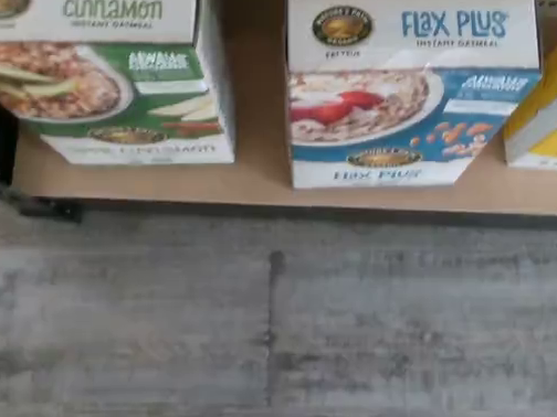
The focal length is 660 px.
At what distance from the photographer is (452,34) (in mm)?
324

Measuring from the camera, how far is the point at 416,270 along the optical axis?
1.923 feet

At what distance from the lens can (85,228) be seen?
607 millimetres

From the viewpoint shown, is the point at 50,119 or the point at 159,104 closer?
the point at 159,104

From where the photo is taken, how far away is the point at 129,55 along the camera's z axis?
0.334 metres

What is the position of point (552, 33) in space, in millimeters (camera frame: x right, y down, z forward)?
(222, -142, 537)

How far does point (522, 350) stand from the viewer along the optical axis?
1.869ft

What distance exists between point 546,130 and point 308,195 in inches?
7.11

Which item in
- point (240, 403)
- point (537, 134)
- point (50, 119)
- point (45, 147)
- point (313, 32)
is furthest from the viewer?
point (240, 403)

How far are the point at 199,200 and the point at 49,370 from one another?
208 mm

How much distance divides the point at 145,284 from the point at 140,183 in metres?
0.110

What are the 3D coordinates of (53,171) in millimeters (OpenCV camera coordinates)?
(-176, -29, 532)

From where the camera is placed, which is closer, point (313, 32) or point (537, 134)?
point (313, 32)

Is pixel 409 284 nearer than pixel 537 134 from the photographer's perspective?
No

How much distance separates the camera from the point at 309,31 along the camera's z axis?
0.328m

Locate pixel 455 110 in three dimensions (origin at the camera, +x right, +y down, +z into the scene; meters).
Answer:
(0.099, -0.055, 0.369)

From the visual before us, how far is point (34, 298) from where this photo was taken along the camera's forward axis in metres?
0.598

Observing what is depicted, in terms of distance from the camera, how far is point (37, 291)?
0.599 metres

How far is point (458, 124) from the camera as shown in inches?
15.20

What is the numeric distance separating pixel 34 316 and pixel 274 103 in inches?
11.12

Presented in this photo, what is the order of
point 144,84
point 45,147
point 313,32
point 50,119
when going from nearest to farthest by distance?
point 313,32, point 144,84, point 50,119, point 45,147

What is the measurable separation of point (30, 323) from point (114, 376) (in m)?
0.088

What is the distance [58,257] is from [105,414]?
0.143 metres
